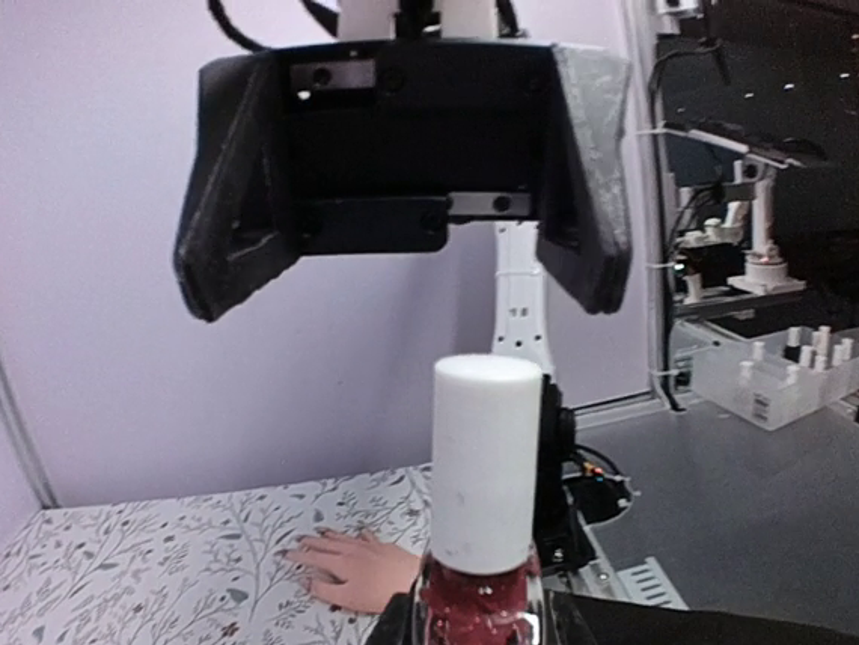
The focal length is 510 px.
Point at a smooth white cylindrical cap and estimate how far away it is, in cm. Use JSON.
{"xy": [487, 395], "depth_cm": 6.6}
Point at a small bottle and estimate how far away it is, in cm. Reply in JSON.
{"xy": [476, 611], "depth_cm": 7.1}
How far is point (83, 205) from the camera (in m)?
0.539
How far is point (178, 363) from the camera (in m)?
0.623
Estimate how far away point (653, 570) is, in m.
0.409
